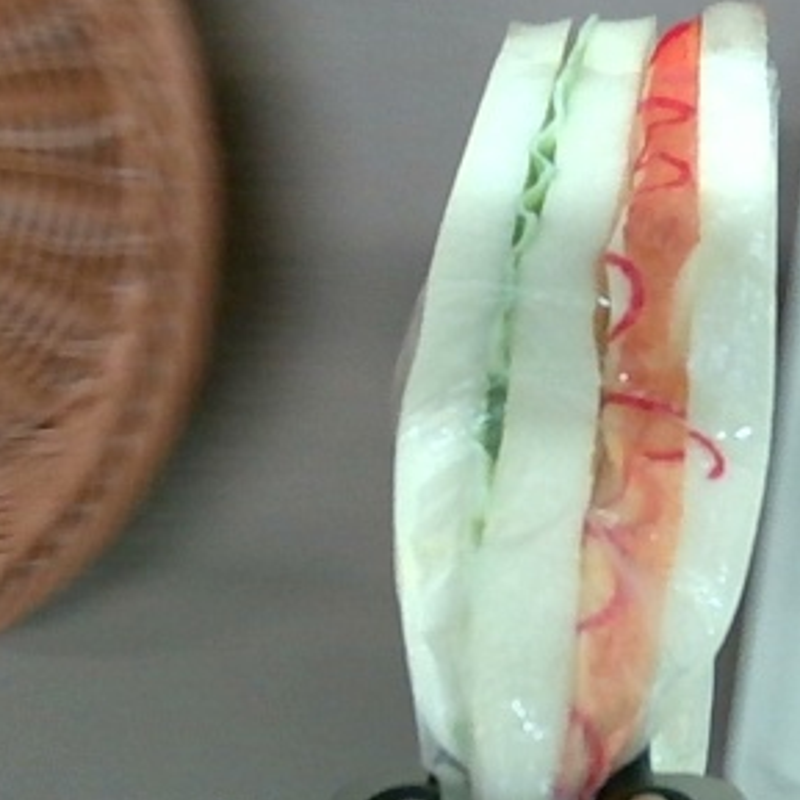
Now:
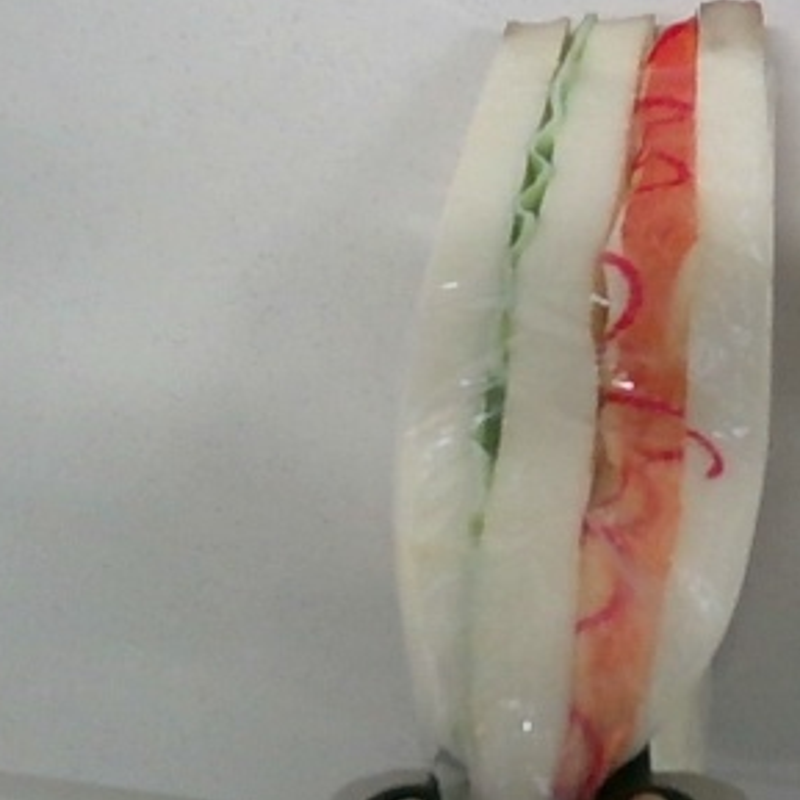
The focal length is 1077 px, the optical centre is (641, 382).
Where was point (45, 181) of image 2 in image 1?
out of view
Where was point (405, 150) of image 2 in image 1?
out of view
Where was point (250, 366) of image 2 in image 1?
out of view
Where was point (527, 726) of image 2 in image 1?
moved
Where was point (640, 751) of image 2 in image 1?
on the gripper
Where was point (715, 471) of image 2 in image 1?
moved
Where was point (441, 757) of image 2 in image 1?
on the gripper
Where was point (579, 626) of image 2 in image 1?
moved
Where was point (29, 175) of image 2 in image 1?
out of view
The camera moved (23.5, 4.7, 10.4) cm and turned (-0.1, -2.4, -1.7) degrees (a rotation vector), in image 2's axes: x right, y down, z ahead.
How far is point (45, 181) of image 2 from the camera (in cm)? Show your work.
In image 1: out of view, so can't triangulate
Depth by eye: about 21.5 cm
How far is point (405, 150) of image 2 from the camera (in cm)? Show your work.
In image 1: out of view, so can't triangulate
Depth by eye: about 20.9 cm
